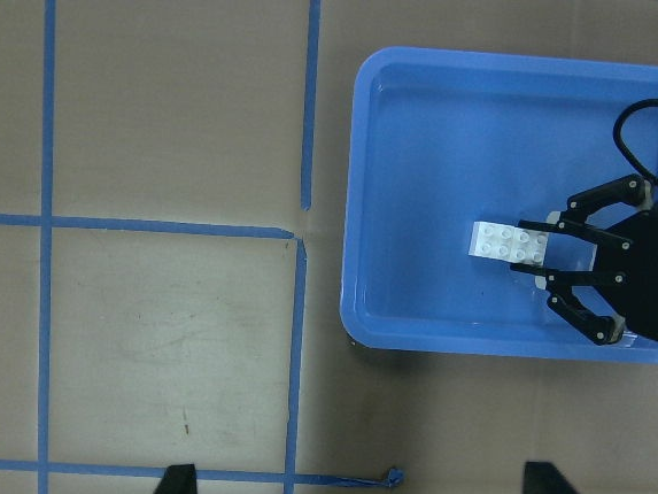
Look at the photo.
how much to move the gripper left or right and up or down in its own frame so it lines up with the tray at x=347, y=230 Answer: right by 8mm and up by 64mm
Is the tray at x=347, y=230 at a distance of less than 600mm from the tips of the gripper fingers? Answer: yes
